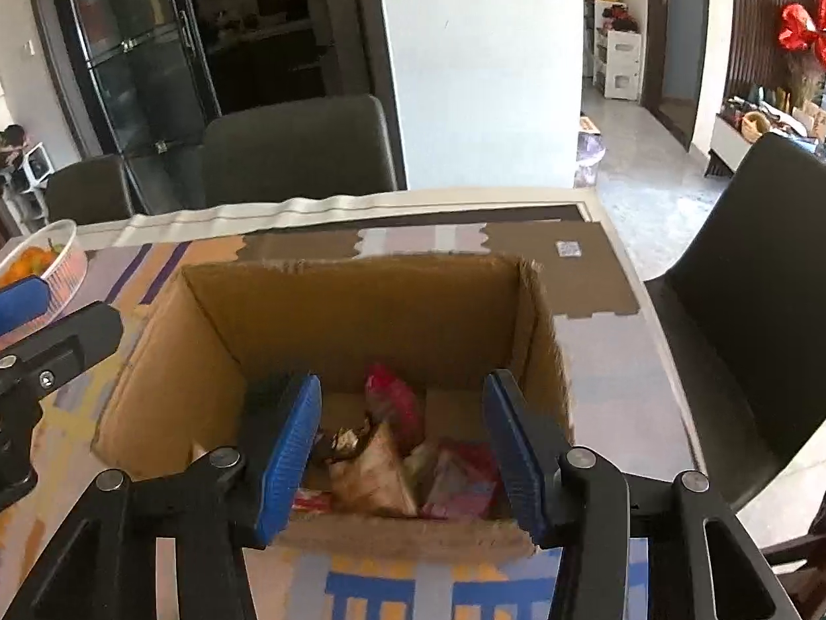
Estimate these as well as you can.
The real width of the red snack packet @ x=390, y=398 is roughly 3cm.
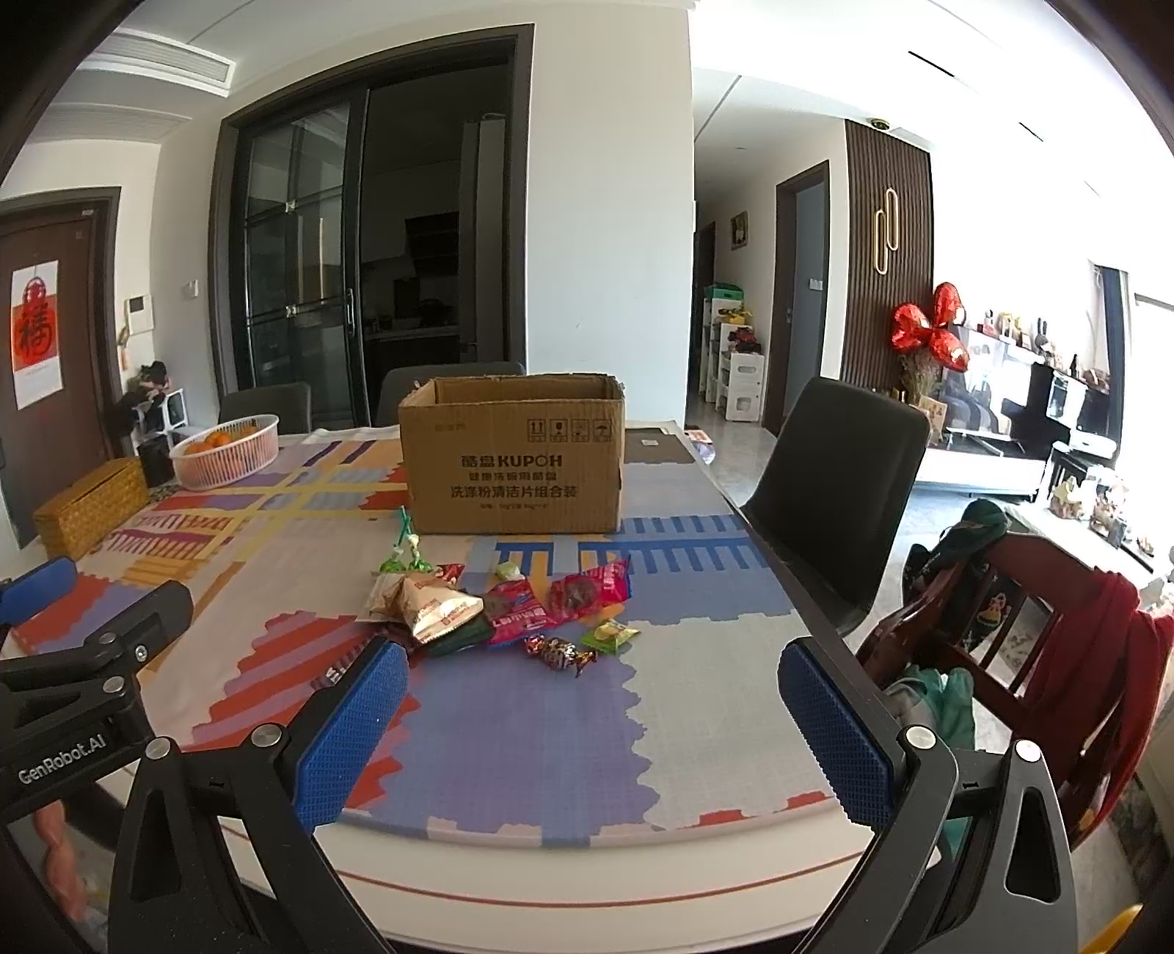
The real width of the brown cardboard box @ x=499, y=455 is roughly 23cm.
